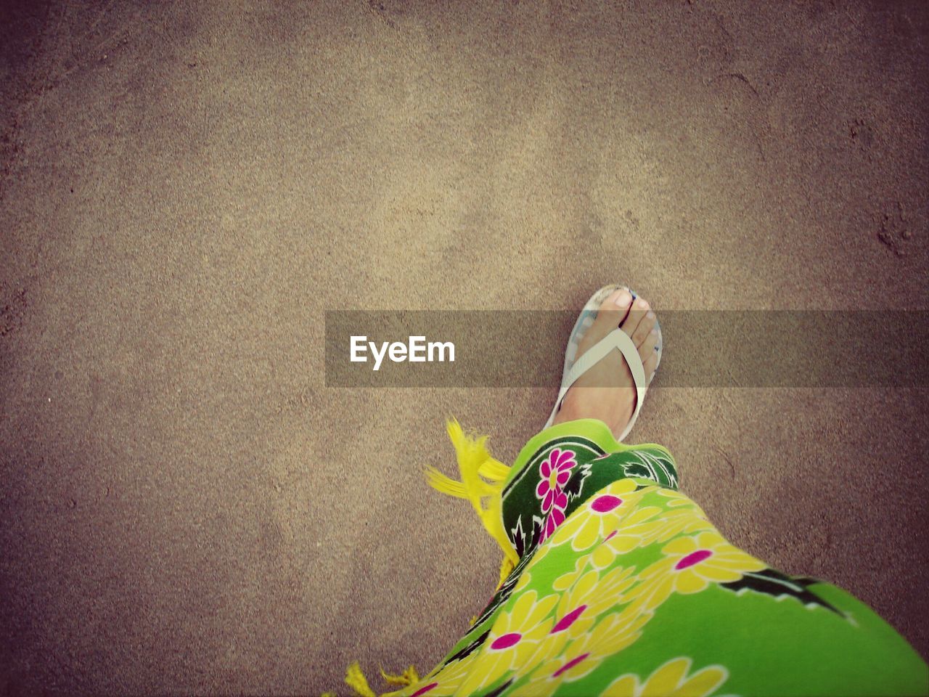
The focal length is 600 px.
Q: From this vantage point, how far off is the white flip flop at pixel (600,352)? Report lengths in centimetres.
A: 60.1 centimeters.
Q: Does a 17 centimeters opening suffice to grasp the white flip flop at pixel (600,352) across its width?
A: Yes.
